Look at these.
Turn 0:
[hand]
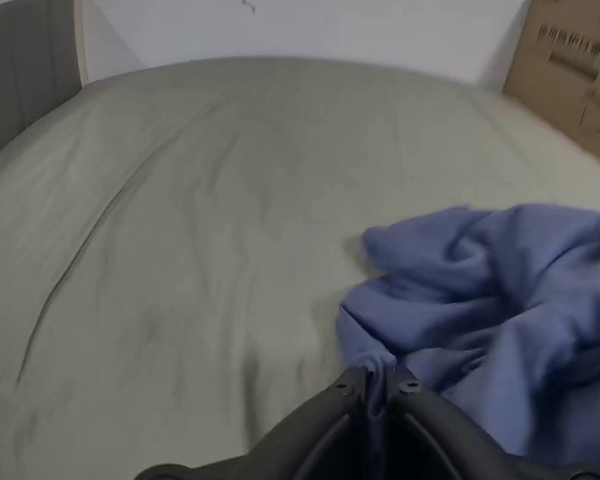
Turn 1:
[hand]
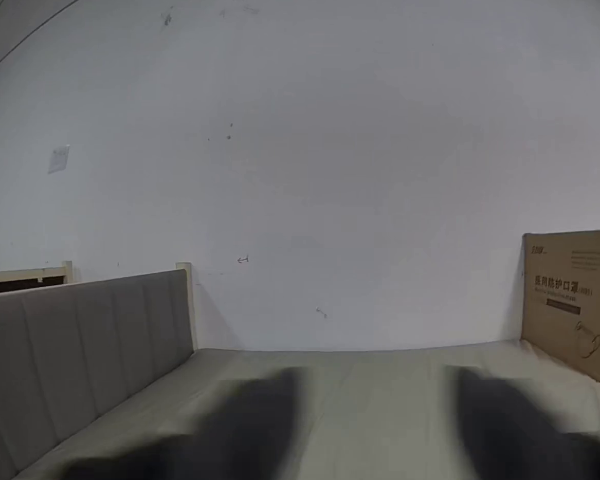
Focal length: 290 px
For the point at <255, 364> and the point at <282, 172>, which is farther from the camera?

The point at <282, 172>.

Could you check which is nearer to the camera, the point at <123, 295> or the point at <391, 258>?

The point at <123, 295>.

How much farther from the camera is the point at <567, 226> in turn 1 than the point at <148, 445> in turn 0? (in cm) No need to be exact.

89 cm.

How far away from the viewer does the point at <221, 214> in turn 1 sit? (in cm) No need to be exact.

128 cm.

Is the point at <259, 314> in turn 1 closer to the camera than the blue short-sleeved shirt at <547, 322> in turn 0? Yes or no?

No.

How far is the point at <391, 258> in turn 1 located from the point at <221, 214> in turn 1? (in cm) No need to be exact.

75 cm.

